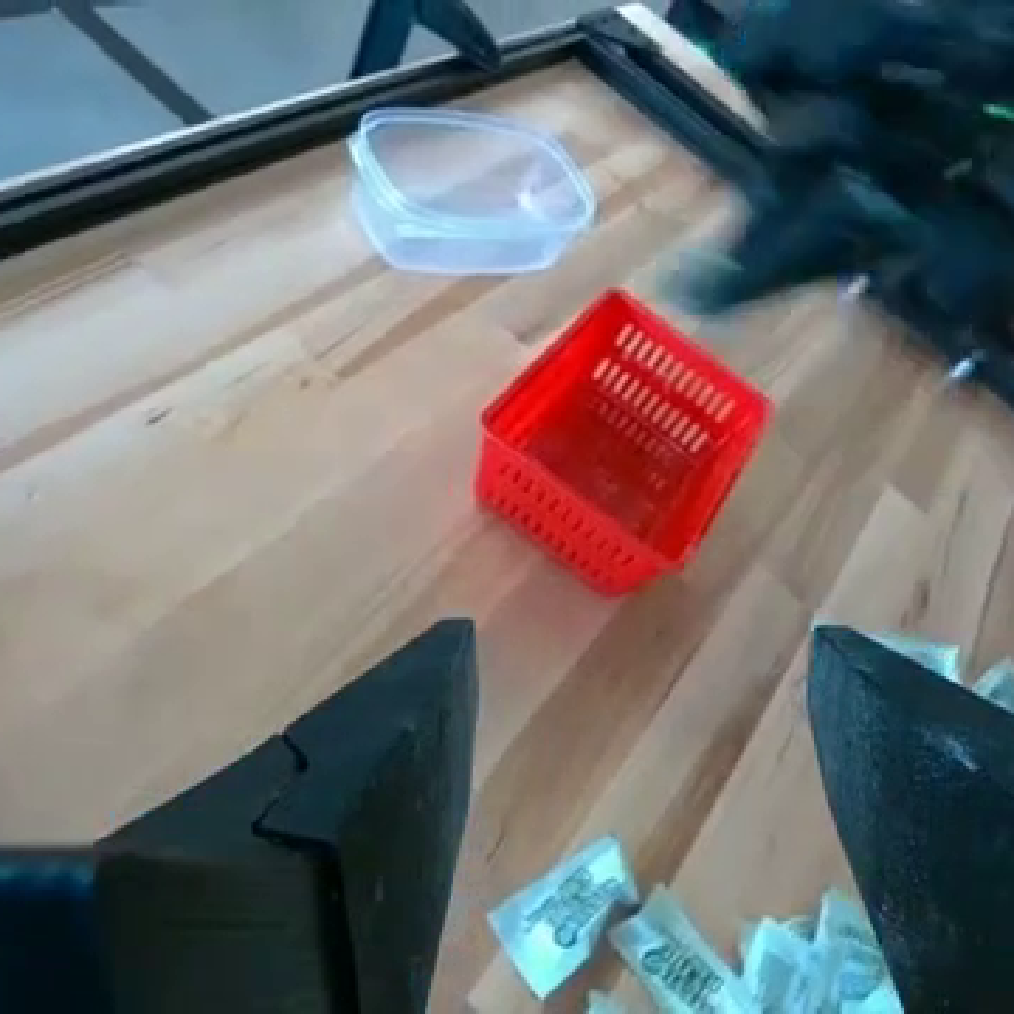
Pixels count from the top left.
Give your best guess for how wide the packet at pixel (550,919) is. Report lengths in cm.
3.1 centimetres
I'm curious how long the packet at pixel (550,919) is. Report lengths in cm.
I make the packet at pixel (550,919) about 5.7 centimetres.
Compute the depth of the packet at pixel (550,919) in camera coordinates. Report lengths in cm.
34.2 centimetres, roughly.
